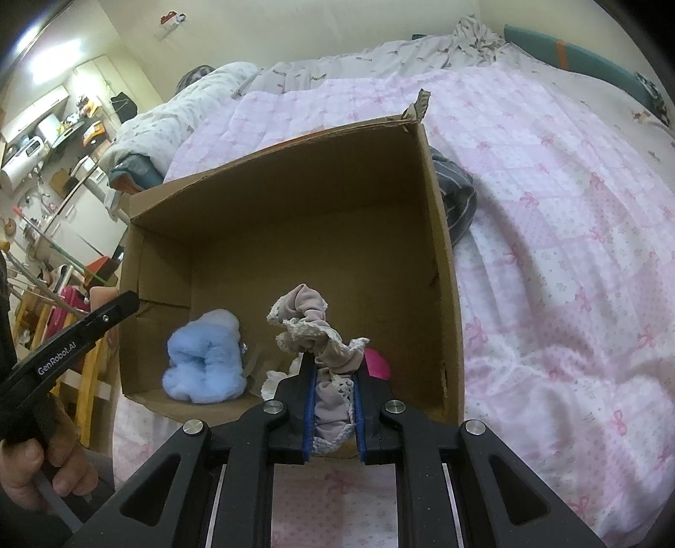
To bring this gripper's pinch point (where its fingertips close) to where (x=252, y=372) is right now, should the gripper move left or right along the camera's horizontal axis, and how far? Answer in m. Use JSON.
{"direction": "left", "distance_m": 0.081}

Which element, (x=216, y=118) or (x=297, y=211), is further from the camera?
(x=216, y=118)

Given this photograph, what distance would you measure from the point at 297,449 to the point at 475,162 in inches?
14.19

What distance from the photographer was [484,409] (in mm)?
153

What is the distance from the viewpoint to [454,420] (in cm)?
10.6

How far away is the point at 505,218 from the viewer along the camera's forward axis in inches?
8.79

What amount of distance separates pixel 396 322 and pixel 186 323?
0.787 ft

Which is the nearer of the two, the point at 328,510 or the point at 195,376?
the point at 328,510

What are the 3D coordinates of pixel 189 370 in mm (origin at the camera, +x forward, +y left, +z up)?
(197, 130, -70)

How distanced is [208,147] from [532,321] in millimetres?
704

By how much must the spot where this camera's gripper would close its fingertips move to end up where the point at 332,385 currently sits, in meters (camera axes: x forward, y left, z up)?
(-0.032, 0.002, 0.000)

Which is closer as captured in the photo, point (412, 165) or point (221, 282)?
point (412, 165)

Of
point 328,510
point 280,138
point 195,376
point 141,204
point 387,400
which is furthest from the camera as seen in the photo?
point 280,138

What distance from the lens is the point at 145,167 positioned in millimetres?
420

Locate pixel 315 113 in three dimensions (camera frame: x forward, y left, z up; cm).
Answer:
(50.3, 4.6, 41.9)

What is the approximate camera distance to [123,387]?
17.5cm

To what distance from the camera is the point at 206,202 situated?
0.647 feet

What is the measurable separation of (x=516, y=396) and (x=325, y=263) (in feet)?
0.652

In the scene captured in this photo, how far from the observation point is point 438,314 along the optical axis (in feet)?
0.648

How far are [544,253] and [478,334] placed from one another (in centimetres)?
10.9

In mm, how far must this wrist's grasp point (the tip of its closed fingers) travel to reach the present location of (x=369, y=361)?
66

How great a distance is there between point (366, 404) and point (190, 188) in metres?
0.196

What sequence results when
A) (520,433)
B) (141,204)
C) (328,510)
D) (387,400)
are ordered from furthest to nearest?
(141,204)
(328,510)
(520,433)
(387,400)

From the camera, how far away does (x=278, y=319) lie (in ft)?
0.404

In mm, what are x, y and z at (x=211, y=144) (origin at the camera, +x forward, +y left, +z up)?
(517, 309, 368)

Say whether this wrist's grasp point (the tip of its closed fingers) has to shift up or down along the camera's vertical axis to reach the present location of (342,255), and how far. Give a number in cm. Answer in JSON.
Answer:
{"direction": "up", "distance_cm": 7.0}

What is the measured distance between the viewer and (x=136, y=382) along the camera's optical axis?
0.192 m
